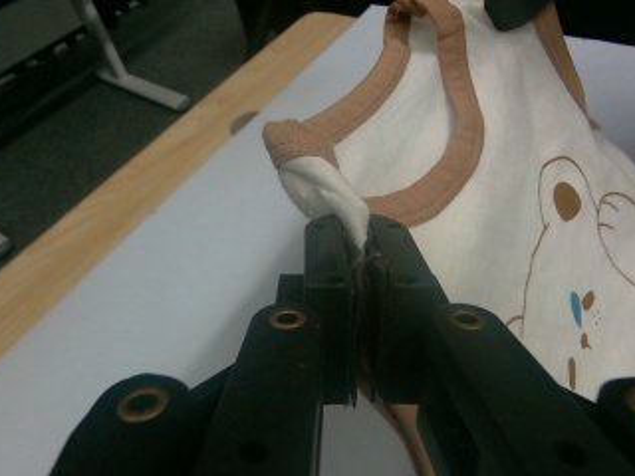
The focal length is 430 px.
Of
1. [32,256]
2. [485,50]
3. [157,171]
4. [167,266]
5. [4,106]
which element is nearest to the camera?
[485,50]

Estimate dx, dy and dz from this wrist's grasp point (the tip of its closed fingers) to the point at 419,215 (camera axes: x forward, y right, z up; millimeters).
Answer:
(34, 27, 15)

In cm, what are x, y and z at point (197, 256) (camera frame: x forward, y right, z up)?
(33.1, -9.2, -1.5)

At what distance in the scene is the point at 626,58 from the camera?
429mm

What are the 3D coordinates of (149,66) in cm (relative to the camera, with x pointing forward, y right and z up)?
(179.6, -70.5, 72.3)

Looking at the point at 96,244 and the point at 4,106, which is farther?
the point at 4,106

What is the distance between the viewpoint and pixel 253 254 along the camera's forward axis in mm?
326

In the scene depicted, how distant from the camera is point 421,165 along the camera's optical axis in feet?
0.541

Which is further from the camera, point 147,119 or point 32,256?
point 147,119

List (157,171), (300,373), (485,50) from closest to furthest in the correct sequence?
(300,373) → (485,50) → (157,171)

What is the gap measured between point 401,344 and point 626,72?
0.472m

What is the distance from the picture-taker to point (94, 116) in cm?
161.6

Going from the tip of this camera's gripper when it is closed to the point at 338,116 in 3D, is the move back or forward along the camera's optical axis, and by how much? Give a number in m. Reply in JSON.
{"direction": "forward", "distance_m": 0.042}

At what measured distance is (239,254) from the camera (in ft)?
1.076

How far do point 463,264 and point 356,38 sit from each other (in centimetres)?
43.3

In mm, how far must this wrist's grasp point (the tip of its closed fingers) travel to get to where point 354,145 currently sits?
60

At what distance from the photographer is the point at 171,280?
1.049 ft

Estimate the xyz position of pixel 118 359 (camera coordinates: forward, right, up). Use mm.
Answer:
(285, -133, -81)

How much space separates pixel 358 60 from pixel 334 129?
0.365m

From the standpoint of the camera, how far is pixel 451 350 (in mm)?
66

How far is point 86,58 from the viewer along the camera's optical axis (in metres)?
1.889

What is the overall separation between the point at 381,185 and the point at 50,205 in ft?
4.831

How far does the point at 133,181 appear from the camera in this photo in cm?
42.8

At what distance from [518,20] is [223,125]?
34.1 centimetres

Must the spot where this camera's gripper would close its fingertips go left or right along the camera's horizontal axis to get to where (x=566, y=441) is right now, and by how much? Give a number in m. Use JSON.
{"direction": "right", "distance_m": 0.021}

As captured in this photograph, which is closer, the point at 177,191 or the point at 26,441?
the point at 26,441

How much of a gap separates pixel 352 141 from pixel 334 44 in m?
0.401
